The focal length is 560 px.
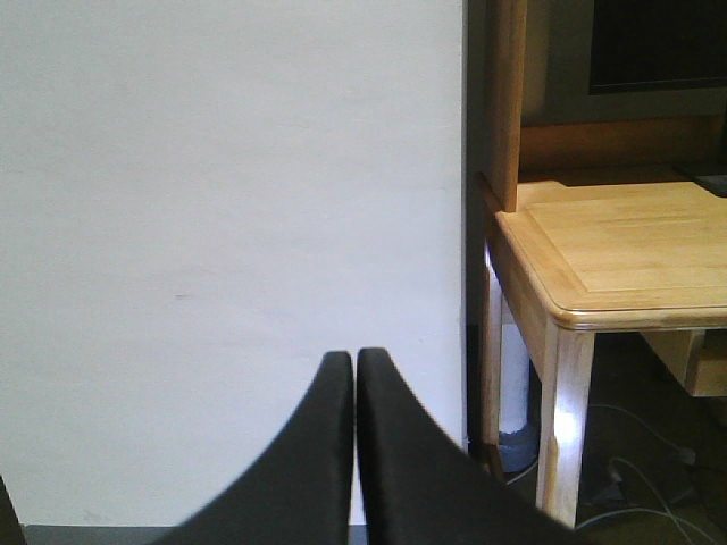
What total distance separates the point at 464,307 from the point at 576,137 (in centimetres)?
37.3

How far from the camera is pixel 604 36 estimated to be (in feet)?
2.625

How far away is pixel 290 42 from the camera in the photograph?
749 millimetres

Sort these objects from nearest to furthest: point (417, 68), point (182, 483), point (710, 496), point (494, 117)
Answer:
point (417, 68) → point (494, 117) → point (182, 483) → point (710, 496)

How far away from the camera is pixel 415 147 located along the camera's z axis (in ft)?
2.601

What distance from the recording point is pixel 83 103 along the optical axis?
2.612ft

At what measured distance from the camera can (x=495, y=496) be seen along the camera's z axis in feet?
0.223

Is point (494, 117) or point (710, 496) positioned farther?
point (710, 496)

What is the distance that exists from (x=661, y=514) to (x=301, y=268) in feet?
3.049

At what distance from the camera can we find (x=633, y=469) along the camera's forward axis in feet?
4.226

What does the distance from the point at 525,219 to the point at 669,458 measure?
2.886ft

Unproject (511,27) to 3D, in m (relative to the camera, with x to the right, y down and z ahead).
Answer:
(0.212, -0.295, 0.759)

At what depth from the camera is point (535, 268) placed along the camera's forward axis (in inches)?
25.82

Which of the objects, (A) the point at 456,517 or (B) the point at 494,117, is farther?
(B) the point at 494,117

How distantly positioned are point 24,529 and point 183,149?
2.828 ft

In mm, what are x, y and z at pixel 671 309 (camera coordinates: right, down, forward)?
(310, 59, 553)

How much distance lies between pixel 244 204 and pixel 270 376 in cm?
30.7

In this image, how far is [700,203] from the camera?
803 mm

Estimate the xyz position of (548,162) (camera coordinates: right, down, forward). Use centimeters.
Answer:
(34.8, -15.2, 101.0)

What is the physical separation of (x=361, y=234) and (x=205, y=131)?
270 mm

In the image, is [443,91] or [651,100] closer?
[443,91]

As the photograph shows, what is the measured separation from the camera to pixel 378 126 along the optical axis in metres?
0.785

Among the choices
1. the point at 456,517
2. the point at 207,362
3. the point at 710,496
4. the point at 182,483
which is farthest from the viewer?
the point at 710,496
